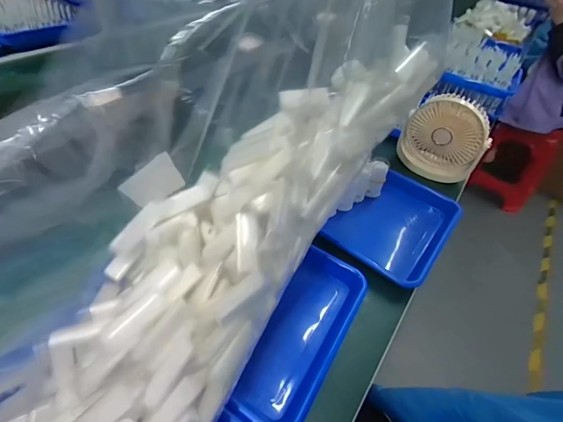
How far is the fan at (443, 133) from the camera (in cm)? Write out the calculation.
Edge pixels: (397, 142), (490, 142)
Real span ≈ 19.7 cm
Span in pixels = 490 - 397 = 93 px
Focal length ≈ 320 px
Distance from the camera = focal length × real span / span in pixels = 320 × 19.7 / 93 = 67.8 cm
